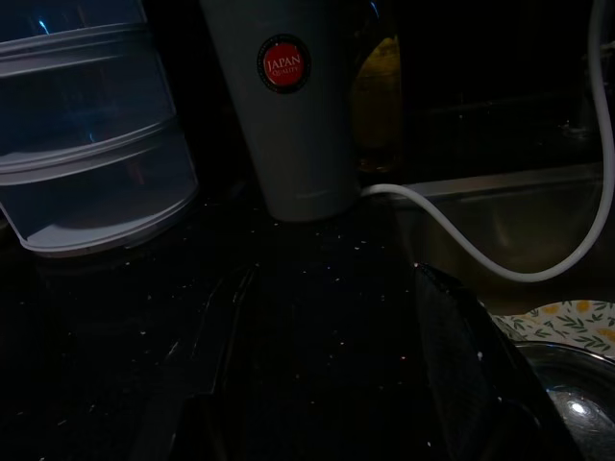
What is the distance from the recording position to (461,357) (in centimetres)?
7.6

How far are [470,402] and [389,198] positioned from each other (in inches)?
15.72

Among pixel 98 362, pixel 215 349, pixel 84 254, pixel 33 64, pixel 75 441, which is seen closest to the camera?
pixel 215 349

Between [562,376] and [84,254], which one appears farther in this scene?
[84,254]

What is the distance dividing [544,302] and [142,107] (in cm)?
56.3

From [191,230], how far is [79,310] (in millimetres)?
146

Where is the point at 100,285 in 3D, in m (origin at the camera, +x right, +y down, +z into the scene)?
(-0.208, 0.055, 0.383)

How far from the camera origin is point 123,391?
25.7 centimetres

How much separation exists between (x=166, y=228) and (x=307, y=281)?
0.22 meters

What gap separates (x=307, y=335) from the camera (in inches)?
10.84

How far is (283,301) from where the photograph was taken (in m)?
0.31

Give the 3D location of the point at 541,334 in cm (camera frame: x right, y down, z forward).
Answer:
(28.8, 12.9, 47.3)

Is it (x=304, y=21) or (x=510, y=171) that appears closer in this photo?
(x=304, y=21)

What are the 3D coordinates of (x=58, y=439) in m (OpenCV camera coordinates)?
(-0.153, 0.128, 0.233)

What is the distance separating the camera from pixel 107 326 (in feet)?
1.06

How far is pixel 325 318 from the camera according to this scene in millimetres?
288

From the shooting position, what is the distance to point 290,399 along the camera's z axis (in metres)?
0.23

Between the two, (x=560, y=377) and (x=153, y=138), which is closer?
(x=560, y=377)

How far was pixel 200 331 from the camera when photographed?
2.91 inches

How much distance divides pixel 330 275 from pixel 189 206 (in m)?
0.25

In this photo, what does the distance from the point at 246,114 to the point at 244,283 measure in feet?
1.03

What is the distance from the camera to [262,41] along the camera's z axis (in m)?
0.33

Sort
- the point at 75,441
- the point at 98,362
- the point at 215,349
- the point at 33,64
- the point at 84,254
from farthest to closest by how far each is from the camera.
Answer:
1. the point at 84,254
2. the point at 33,64
3. the point at 98,362
4. the point at 75,441
5. the point at 215,349
